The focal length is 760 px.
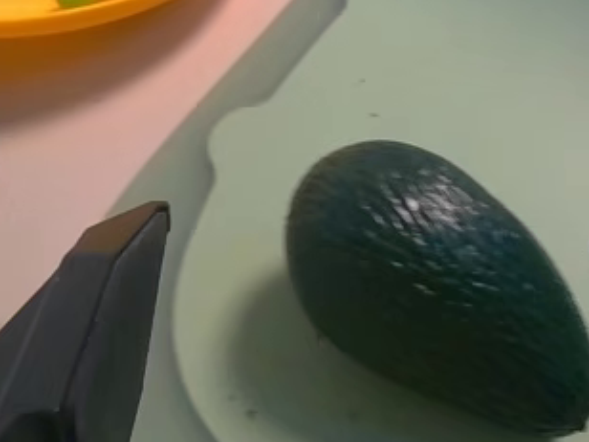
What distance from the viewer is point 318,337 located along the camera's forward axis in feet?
0.705

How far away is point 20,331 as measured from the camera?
0.288 feet

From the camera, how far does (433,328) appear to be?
16.7 cm

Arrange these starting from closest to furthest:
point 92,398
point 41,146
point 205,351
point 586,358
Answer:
point 92,398 → point 586,358 → point 205,351 → point 41,146

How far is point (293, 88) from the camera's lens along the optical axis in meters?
0.280

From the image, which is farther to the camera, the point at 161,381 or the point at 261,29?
the point at 261,29

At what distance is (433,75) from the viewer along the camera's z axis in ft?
0.915

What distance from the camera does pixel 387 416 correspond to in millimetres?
199

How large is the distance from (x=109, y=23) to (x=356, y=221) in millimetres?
184

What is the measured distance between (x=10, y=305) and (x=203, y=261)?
0.060 metres

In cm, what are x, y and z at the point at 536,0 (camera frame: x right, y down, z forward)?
(9.8, -8.9, 30.1)

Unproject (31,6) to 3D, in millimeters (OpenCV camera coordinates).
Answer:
(-107, -88, 310)

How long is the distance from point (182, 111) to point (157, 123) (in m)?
0.010

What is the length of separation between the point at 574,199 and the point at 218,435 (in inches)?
5.25

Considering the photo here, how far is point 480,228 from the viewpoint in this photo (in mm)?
170

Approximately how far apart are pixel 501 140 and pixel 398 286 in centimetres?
11.2

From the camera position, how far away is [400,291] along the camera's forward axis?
167 millimetres

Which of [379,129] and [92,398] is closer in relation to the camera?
[92,398]

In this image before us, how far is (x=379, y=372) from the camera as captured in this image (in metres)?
0.184

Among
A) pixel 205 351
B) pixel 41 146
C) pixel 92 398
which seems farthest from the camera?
pixel 41 146

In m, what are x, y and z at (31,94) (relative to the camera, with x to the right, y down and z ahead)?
(-0.100, -0.048, 0.291)

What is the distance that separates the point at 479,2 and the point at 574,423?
187mm

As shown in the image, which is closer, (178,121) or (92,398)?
(92,398)
